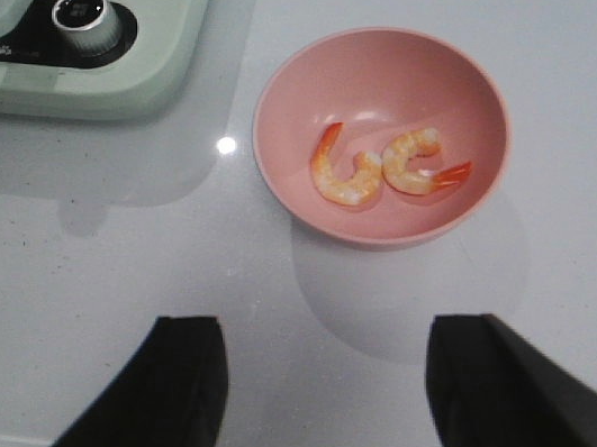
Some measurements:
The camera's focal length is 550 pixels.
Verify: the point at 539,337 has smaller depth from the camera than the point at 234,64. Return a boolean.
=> True
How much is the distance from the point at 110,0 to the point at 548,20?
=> From the point at 110,0 to the point at 548,20 it is 29.7 centimeters.
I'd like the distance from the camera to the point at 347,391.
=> In camera coordinates, the point at 347,391 has a depth of 29.5 centimeters.
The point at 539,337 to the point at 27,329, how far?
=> The straight-line distance between the point at 539,337 and the point at 27,329 is 28.3 centimeters.
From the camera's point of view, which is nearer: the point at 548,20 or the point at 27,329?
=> Checking the point at 548,20 against the point at 27,329, the one with less depth is the point at 27,329.
